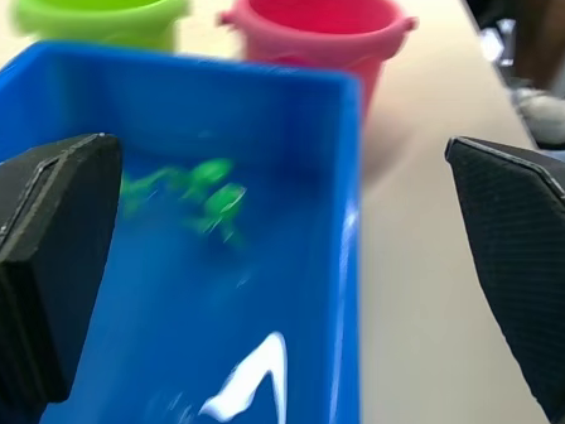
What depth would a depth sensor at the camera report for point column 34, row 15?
Approximately 10.9 inches
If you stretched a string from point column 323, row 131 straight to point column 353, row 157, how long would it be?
Approximately 2.1 inches
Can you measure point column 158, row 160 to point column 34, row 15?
Approximately 4.4 inches
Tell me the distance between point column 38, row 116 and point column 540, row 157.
Approximately 10.6 inches
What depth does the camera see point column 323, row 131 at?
Approximately 10.6 inches
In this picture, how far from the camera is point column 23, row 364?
Approximately 2.4 inches
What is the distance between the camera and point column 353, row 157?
Approximately 8.7 inches
